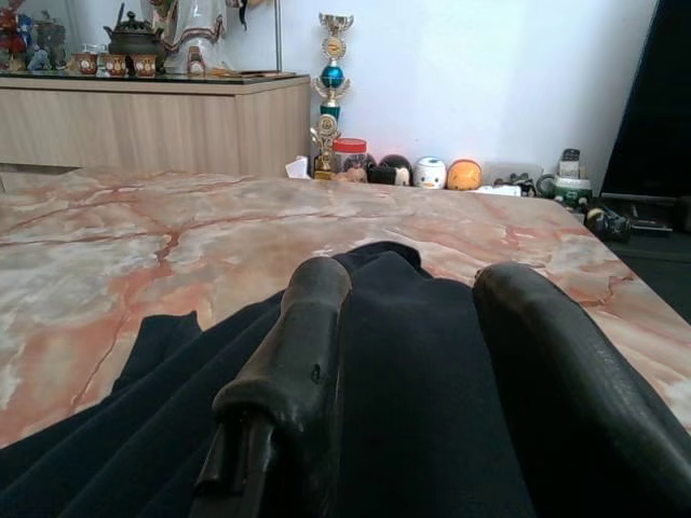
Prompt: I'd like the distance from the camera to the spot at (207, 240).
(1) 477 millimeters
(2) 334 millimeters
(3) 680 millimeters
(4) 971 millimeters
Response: (1) 477 millimeters

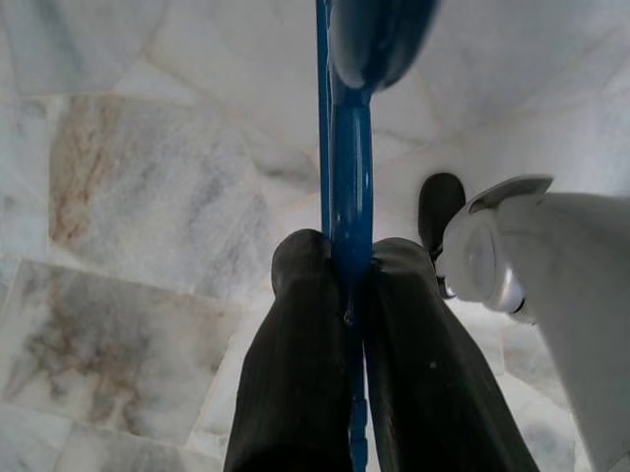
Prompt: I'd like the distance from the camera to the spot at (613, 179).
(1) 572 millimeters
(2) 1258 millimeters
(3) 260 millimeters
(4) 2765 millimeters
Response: (1) 572 millimeters

